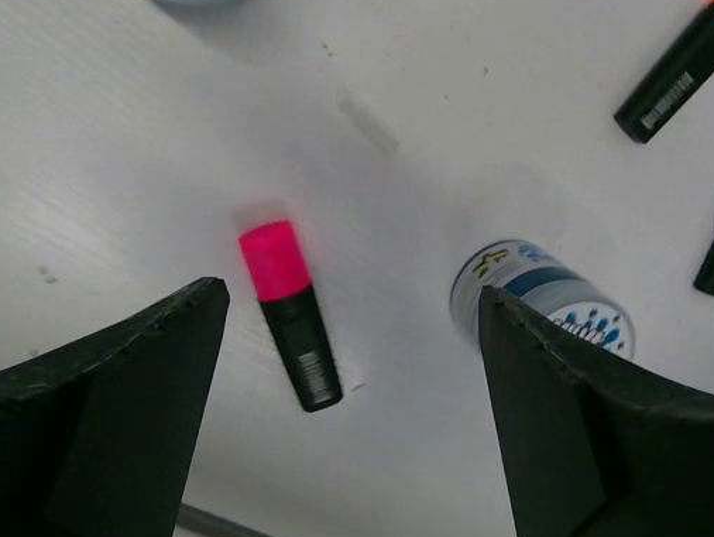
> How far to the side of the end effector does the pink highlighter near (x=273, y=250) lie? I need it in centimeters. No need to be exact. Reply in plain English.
I need to move sideways to line up with the pink highlighter near (x=273, y=250), and the move is 4 cm left.
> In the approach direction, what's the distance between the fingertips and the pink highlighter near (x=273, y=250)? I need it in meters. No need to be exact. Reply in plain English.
Ignoring sideways offset, the pink highlighter near (x=273, y=250) is ahead of the fingertips along the gripper's axis by 0.07 m.
